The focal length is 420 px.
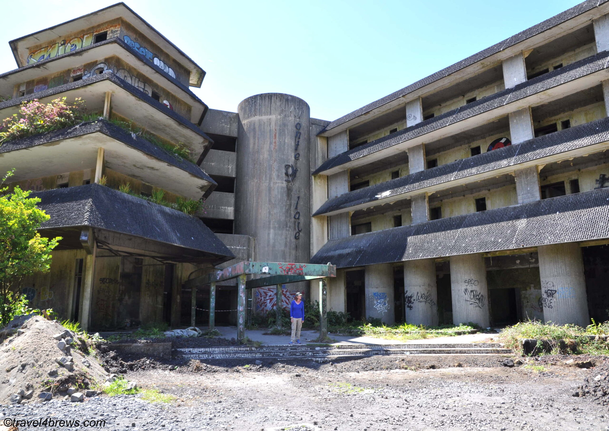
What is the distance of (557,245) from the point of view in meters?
18.0

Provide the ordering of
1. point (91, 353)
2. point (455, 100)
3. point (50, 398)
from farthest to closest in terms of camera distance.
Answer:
point (455, 100), point (91, 353), point (50, 398)

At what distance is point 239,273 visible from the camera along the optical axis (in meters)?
13.4

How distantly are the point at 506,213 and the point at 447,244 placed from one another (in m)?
3.02

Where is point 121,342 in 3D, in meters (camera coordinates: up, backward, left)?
(-3.55, -11.76, 5.11)

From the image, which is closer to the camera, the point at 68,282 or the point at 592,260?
the point at 68,282

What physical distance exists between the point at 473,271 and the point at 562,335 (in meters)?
8.34

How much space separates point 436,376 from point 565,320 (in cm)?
1074

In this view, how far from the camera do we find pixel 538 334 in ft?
43.1

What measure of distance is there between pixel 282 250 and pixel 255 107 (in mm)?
10719

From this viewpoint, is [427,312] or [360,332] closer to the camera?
[360,332]

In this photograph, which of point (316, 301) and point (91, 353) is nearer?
point (91, 353)

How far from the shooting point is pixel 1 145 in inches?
738

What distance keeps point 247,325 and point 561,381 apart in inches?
637

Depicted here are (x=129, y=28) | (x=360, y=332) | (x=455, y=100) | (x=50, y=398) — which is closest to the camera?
(x=50, y=398)

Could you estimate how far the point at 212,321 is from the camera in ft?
55.0

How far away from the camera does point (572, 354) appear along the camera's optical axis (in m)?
12.2

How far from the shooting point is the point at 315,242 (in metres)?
29.6

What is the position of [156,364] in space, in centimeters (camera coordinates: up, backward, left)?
(-368, -1035, 365)

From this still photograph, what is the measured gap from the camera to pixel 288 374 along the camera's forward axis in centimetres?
1012

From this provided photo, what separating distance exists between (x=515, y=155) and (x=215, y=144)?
22132 millimetres

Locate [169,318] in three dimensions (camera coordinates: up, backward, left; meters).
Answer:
(-5.59, -22.75, 7.31)

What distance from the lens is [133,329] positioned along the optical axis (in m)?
18.7
